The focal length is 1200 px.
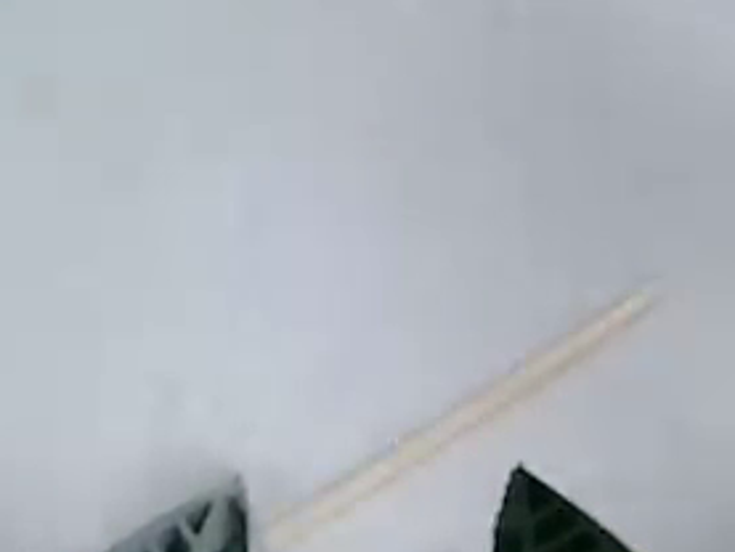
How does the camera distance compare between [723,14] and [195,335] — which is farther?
[723,14]

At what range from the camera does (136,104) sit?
322mm

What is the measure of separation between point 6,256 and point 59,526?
0.247ft

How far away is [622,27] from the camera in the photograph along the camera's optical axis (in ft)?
1.160

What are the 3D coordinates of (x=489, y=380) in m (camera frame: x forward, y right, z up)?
(0.267, 0.027, -0.023)

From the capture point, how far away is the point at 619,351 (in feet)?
0.898

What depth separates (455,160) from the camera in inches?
12.33

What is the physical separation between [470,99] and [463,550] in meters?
0.137

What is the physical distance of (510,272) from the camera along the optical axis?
11.34 inches

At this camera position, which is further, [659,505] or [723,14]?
[723,14]

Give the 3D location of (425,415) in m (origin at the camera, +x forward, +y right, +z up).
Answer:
(0.260, 0.012, -0.030)

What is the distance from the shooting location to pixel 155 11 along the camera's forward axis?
13.79 inches

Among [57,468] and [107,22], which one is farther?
[107,22]

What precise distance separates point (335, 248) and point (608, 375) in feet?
0.230

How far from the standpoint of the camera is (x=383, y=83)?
0.333 meters

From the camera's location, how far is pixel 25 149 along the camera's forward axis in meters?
0.308

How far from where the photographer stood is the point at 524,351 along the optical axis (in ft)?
0.893

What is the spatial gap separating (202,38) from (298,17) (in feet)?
0.096

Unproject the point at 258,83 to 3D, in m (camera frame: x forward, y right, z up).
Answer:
(0.331, -0.030, 0.053)

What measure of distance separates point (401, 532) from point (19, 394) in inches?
3.45

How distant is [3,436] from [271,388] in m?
0.058
